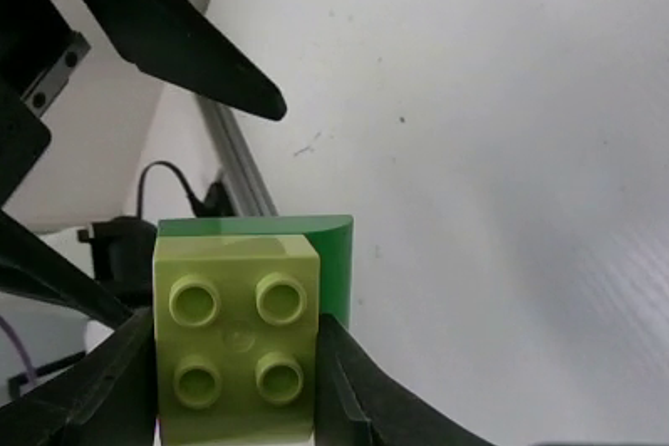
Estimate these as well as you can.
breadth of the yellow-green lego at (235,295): 3.0 cm
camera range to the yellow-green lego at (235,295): 12.5 cm
